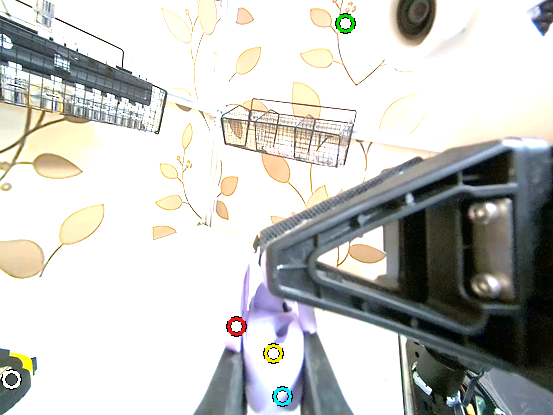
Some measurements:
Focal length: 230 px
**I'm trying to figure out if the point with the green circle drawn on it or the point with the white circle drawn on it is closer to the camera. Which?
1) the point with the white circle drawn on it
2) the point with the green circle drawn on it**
1) the point with the white circle drawn on it

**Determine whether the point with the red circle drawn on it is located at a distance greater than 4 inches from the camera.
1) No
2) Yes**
1) No

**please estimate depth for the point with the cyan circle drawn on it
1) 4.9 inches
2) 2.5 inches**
2) 2.5 inches

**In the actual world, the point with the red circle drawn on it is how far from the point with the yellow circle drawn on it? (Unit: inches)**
0.5 inches.

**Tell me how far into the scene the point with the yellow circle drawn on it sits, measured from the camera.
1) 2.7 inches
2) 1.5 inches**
1) 2.7 inches

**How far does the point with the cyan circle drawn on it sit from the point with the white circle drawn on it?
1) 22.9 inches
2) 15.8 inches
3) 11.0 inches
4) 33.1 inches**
2) 15.8 inches

